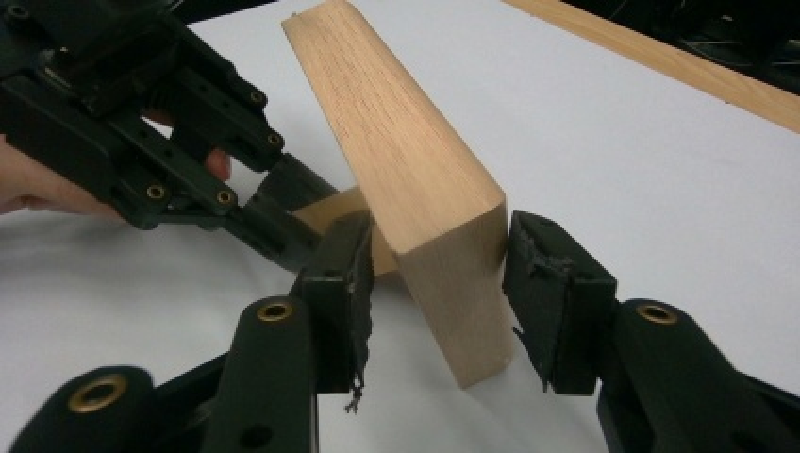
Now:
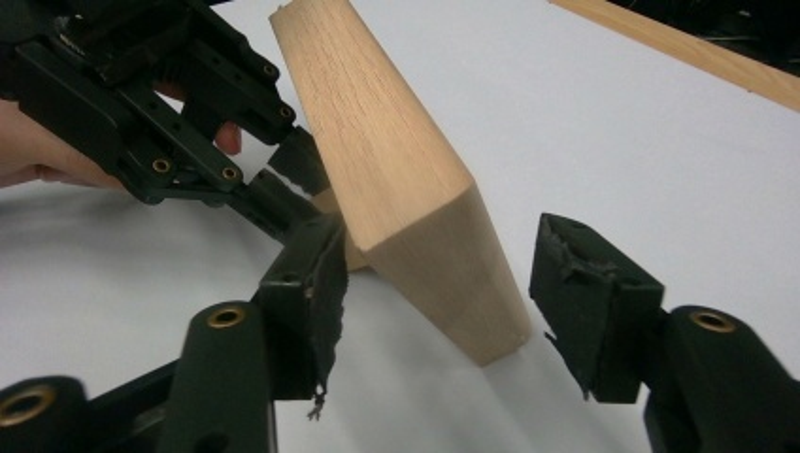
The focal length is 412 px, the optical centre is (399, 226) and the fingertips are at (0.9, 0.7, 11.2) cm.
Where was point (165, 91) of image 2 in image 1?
[153, 117]
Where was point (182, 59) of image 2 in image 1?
[169, 86]
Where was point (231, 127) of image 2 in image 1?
[219, 154]
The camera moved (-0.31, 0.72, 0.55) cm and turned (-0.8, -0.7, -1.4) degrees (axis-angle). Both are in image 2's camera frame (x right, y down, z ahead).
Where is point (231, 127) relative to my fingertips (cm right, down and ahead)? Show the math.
Match in image 1: (219, 154)
Lens distortion: small
Without the rotation = (219, 154) rotated by (0.8, 0.7, 1.4) degrees = (226, 144)
Shift in y = 144 - 127 = 17 px
Pixels from centre = 144 - 226 = -82 px
Depth = (focal length * move down - pixels from centre * move ahead) / shift = (412 * 0.72 - (-82) * 0.55) / 17 = (296.64 - (-45.1)) / 17 = 341.74 / 17 = 20.1 cm
Right of the camera = (x - centre x) * depth / focal length = (231 - 399) * 20.1 / 412 = -8.2 cm
Down from the camera = (y - centre y) * depth / focal length = (127 - 226) * 20.1 / 412 = -4.8 cm
Offset = (right, down, depth) - fingertips = (-8.2, -4.8, 20.1) - (0.9, 0.7, 11.2) = (-9.1, -5.5, 8.9) cm
Would closing now pinch that exact spot? no
